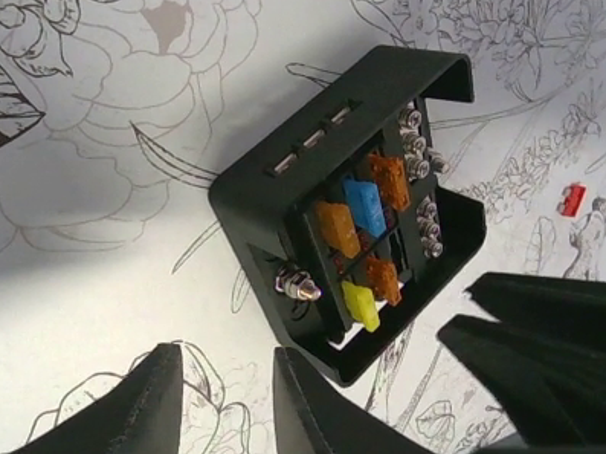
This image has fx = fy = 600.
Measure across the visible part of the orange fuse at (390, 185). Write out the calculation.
Actual size ≈ 1.8 cm
Edges: (385, 155), (395, 207)
Size in pixels = √((395 − 385)² + (207 − 155)²) = 53 px
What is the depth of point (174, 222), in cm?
18.1
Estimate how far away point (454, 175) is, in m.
0.266
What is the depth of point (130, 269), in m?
0.177
